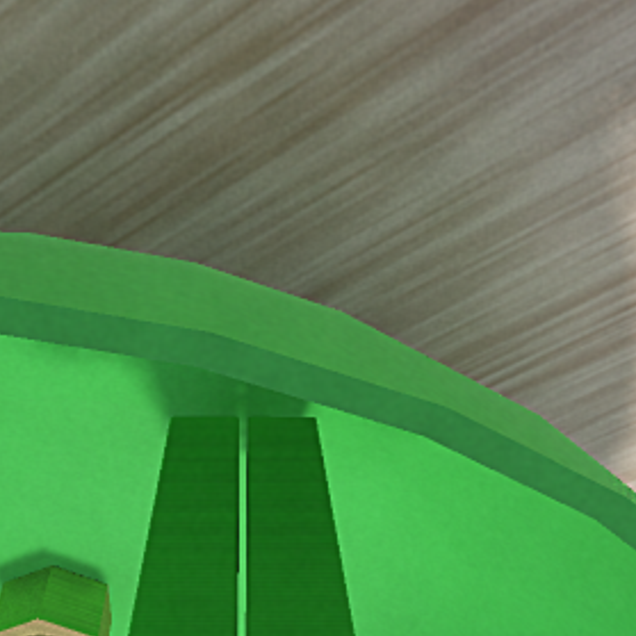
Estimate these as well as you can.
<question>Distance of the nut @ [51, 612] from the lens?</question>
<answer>0.132 m</answer>
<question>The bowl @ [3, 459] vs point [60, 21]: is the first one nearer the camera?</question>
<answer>No</answer>
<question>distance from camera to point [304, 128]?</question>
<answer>0.092 m</answer>
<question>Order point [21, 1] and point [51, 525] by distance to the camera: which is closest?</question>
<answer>Point [21, 1]</answer>
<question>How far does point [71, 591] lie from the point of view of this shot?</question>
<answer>0.136 m</answer>
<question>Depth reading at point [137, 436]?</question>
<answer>0.119 m</answer>
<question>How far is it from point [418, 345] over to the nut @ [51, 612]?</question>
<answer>0.078 m</answer>
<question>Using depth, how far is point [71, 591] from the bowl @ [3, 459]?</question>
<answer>0.031 m</answer>
